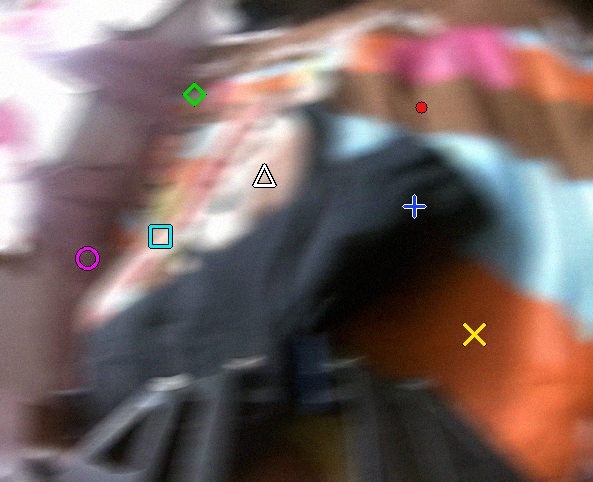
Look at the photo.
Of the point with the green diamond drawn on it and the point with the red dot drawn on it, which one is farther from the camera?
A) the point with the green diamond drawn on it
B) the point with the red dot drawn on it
A) the point with the green diamond drawn on it

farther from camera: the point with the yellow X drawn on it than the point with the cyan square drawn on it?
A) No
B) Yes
A) No

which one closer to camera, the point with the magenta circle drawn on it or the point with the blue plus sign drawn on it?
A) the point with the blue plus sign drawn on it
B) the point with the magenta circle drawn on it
A) the point with the blue plus sign drawn on it

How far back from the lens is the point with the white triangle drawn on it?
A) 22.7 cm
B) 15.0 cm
A) 22.7 cm

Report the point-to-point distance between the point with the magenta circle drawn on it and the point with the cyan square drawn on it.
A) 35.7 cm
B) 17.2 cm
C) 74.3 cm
C) 74.3 cm

